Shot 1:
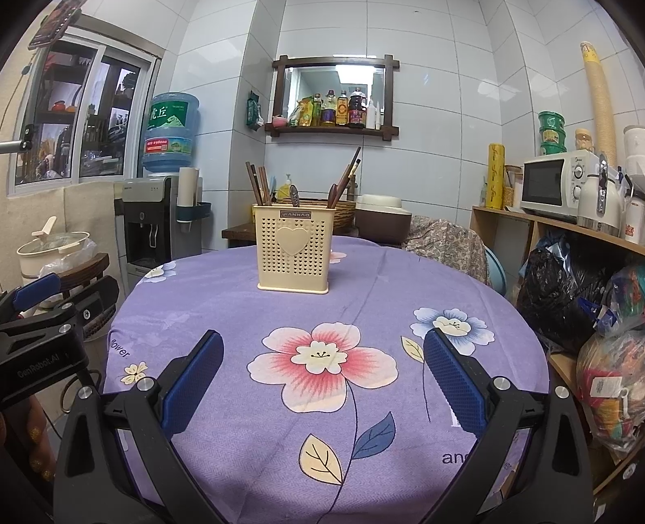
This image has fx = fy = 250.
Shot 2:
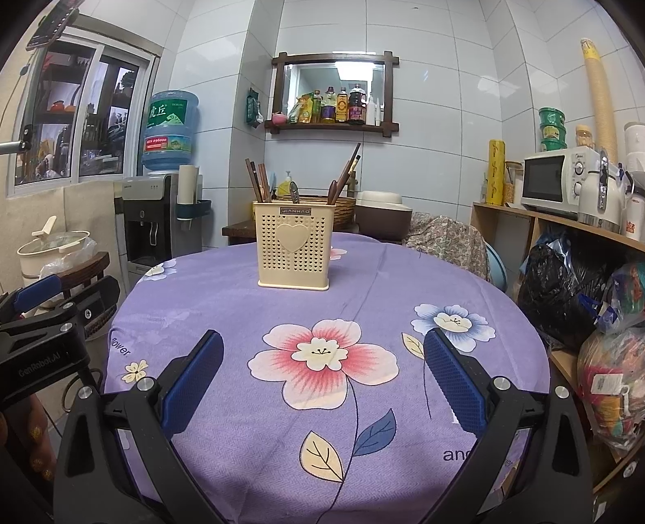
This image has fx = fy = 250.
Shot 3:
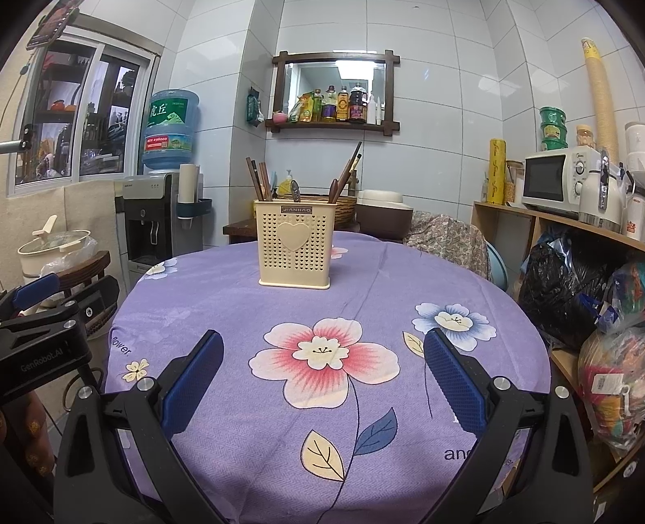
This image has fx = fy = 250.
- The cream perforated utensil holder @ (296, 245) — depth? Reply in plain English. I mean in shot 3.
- Its depth is about 43.3cm.
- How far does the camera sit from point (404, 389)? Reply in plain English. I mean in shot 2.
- Around 22.1cm.
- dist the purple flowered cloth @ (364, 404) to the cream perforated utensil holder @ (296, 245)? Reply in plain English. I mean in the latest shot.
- Approximately 29.2cm.
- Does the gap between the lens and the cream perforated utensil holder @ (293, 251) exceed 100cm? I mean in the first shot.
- No.
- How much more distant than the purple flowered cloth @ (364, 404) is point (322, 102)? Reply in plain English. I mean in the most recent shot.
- Point (322, 102) sits 100.8cm further back.
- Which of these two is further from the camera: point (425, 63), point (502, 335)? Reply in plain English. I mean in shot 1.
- Point (425, 63) is further.
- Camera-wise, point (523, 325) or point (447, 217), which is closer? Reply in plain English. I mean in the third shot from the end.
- point (523, 325)
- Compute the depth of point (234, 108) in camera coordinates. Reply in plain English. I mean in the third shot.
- Close to 97.8cm.
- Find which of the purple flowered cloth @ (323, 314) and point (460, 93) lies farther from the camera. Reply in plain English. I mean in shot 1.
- Point (460, 93), by depth.
